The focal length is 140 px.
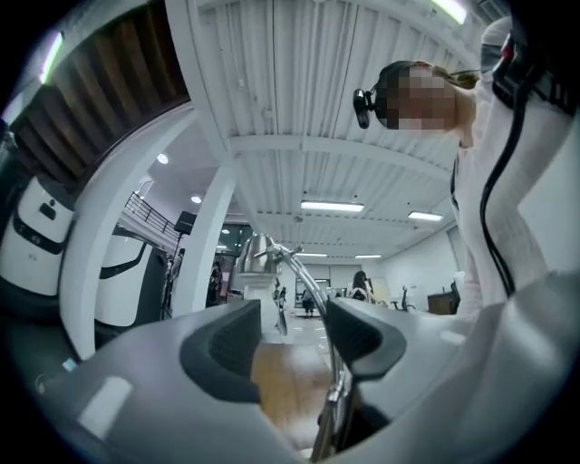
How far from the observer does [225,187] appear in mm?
1549

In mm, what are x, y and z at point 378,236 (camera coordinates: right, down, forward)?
(2603, 146, 3762)

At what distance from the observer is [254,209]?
2944 mm

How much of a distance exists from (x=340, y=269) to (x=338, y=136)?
13.306 feet

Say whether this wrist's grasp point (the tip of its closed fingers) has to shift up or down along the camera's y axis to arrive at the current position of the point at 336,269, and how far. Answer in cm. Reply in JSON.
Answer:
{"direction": "down", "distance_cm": 124.0}

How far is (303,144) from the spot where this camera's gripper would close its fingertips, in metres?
1.812

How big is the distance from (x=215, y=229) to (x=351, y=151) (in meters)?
1.939

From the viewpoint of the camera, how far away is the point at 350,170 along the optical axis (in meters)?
1.965

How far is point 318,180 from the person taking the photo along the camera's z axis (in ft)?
7.296

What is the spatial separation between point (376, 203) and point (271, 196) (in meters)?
2.177

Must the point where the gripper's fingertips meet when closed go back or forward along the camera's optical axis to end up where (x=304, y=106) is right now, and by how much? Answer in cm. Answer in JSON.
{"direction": "forward", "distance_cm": 109.5}

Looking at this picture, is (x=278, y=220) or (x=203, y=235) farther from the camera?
(x=278, y=220)

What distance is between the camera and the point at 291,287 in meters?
4.482

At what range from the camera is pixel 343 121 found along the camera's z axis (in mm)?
1327

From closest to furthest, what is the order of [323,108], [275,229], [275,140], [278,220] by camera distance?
[323,108] < [275,140] < [278,220] < [275,229]

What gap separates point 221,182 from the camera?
5.163 feet

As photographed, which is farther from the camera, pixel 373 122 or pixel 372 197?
pixel 372 197

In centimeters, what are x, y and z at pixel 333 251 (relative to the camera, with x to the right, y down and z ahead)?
(135.3, 63.6, 436.0)

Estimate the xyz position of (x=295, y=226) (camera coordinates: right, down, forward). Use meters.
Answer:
(0.084, -0.165, 3.670)

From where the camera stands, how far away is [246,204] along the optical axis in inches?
99.58

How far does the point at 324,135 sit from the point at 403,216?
2.777 metres

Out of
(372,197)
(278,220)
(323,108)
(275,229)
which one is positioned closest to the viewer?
(323,108)

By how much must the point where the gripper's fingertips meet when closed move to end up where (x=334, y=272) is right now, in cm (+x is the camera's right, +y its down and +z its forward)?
(143.3, 132.5, 435.7)

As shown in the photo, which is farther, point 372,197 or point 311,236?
point 311,236

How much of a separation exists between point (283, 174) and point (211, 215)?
52.31 inches

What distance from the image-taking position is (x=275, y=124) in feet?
4.614

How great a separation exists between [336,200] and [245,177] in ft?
5.843
